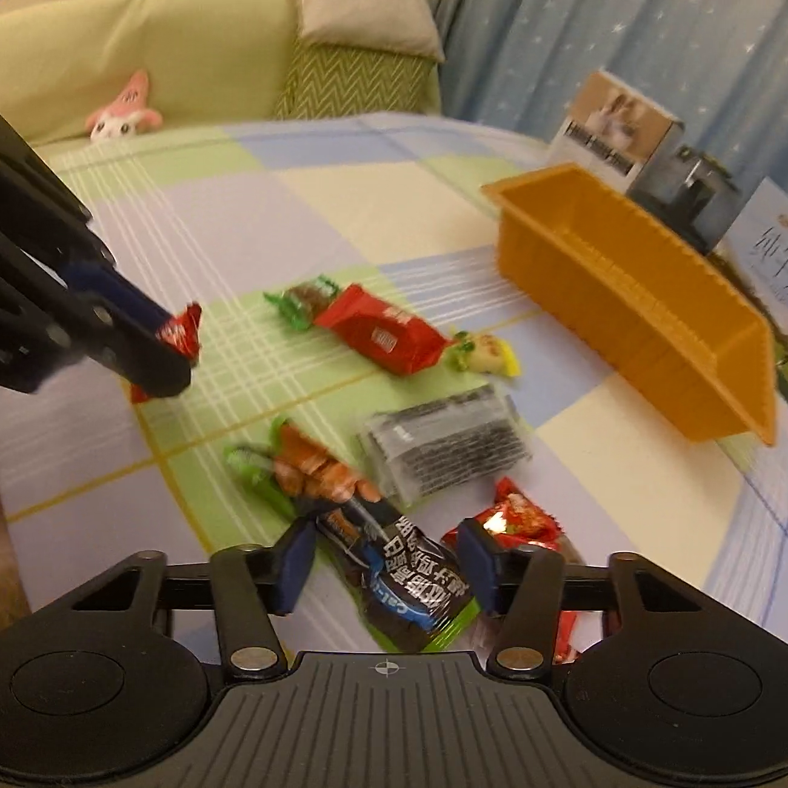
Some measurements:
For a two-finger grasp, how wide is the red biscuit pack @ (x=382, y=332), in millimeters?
29 mm

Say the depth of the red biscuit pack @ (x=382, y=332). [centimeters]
21.6 cm

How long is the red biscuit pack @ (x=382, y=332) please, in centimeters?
5.9 cm

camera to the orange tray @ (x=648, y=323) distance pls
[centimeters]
24.0 cm

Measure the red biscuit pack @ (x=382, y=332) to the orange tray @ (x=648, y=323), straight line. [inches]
6.5 in

